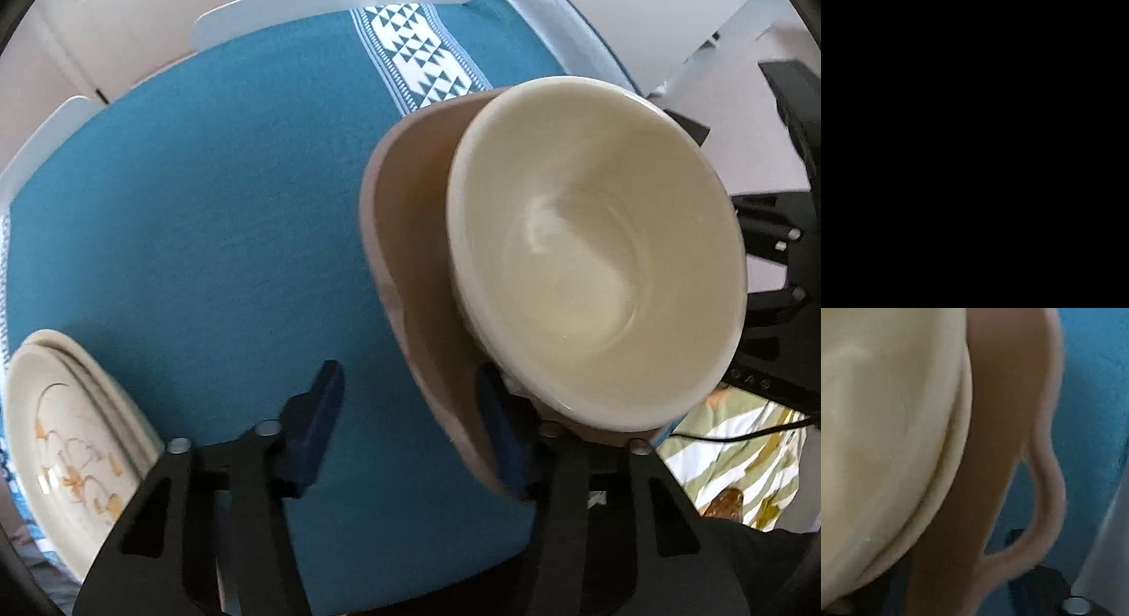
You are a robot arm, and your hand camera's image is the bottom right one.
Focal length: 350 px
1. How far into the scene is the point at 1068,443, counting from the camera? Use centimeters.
15.5
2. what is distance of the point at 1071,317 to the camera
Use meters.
0.160
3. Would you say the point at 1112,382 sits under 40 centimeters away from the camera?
Yep.
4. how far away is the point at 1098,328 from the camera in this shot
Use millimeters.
159
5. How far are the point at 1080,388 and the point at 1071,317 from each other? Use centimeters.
3.7
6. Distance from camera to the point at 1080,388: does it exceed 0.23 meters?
Nope.
